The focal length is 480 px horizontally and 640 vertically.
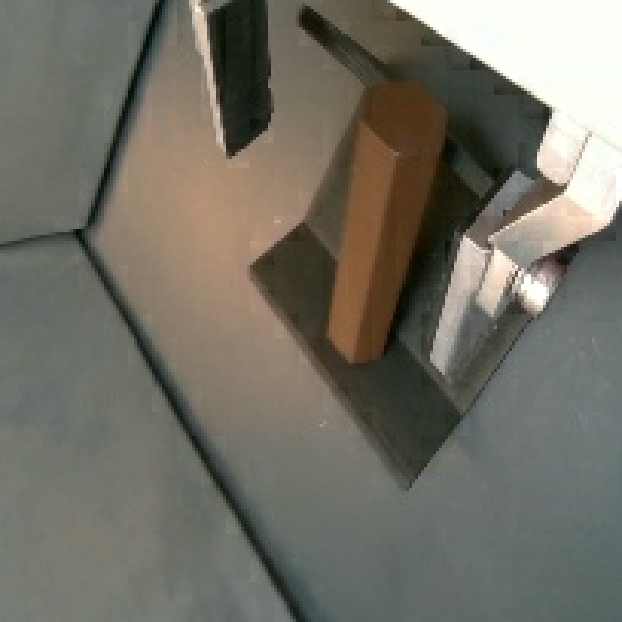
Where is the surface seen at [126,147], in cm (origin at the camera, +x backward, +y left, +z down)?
(-36.9, 14.3, -9.5)

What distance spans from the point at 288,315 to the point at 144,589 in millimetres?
171

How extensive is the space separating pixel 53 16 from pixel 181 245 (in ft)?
0.485

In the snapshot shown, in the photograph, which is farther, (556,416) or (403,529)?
(403,529)

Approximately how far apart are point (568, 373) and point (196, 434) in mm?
246

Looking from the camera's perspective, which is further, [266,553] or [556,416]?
[266,553]

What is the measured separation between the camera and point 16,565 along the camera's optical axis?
12.22 inches

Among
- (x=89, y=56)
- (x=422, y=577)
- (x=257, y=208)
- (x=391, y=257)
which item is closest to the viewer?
(x=391, y=257)

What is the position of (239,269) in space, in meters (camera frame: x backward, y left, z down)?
(-0.314, 0.047, -0.020)

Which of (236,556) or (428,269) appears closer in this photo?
(428,269)

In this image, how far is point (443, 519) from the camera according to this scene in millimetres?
248

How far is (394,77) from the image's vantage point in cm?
24.2

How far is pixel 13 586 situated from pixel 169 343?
154mm

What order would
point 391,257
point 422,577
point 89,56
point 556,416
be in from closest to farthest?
point 391,257 < point 556,416 < point 422,577 < point 89,56

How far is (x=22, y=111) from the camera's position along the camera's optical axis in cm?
35.6

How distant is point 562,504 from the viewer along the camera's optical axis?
216 millimetres

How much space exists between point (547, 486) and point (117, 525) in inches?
10.36

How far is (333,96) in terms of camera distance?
0.267 metres

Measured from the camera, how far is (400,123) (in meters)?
0.163

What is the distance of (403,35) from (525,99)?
67 millimetres

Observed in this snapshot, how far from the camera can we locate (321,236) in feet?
0.887

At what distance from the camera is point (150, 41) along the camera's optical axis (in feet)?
1.136

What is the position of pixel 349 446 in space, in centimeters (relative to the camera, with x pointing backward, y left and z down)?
(-27.6, -2.2, 5.9)
